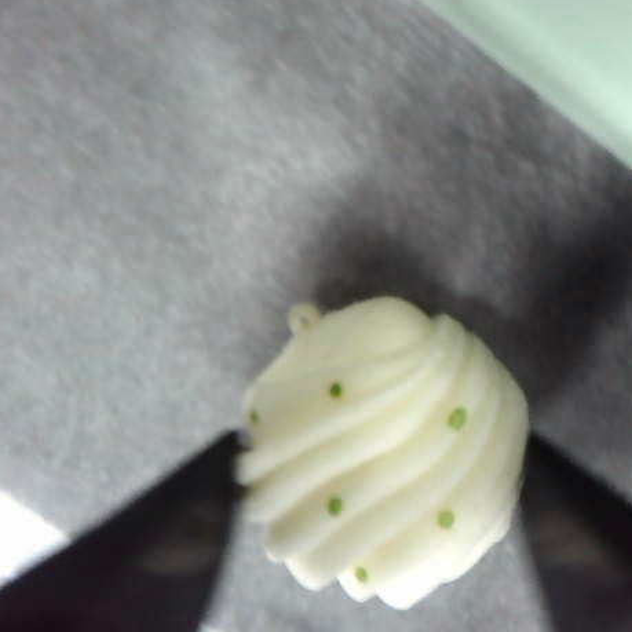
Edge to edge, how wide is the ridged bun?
1.9 inches
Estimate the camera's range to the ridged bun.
3.9 inches
